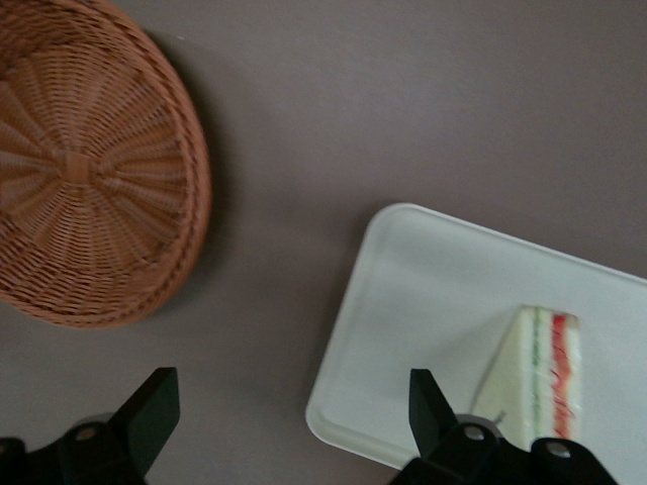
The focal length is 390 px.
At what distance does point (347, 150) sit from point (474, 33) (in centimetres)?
13.4

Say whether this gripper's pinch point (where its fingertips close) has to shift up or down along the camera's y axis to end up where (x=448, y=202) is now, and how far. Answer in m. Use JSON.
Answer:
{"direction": "up", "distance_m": 0.092}

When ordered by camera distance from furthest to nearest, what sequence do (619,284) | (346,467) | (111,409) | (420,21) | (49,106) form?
(111,409) → (346,467) → (49,106) → (619,284) → (420,21)

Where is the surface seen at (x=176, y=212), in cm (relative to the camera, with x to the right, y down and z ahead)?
(-14.1, -3.3, 36.8)

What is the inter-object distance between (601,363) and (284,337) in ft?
0.979

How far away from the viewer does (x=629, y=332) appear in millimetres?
347

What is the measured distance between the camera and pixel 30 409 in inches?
18.90

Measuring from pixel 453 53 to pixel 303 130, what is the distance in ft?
0.448

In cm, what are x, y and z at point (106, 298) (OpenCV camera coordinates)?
(-21.4, 5.0, 38.0)

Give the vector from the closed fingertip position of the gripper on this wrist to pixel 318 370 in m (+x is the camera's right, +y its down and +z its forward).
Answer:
(0.005, 0.074, 0.240)

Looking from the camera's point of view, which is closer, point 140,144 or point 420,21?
point 420,21

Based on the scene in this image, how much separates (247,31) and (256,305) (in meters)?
0.250

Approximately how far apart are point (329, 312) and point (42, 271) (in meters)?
0.295

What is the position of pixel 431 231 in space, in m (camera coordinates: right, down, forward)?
(0.093, -0.014, 0.349)

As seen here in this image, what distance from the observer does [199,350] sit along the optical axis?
0.420m

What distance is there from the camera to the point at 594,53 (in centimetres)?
29.7

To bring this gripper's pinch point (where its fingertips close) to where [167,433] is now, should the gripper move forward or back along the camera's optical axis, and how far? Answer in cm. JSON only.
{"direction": "back", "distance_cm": 2.8}

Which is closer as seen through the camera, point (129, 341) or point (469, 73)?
point (469, 73)

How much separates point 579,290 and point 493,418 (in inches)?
5.42

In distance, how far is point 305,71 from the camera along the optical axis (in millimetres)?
332

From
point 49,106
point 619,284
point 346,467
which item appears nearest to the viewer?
point 619,284

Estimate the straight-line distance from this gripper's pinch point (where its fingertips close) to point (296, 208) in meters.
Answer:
0.219

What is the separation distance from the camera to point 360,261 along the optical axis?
36.4cm

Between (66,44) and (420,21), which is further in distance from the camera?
(66,44)

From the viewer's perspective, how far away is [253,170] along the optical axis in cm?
36.0

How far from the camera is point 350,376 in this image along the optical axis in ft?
1.307

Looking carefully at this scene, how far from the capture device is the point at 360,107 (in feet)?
1.092
